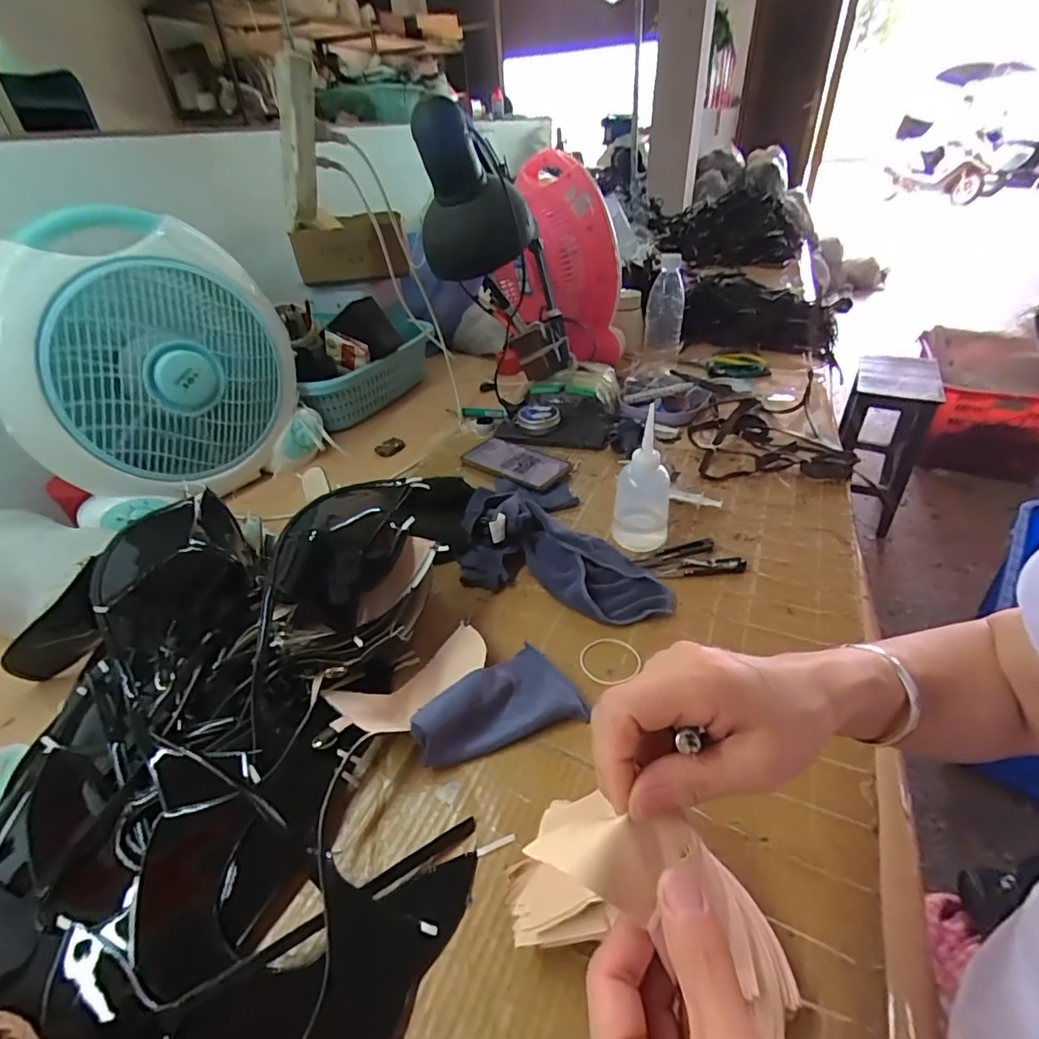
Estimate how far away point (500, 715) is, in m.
0.44
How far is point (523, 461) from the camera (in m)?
0.77
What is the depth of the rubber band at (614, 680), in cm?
50.5
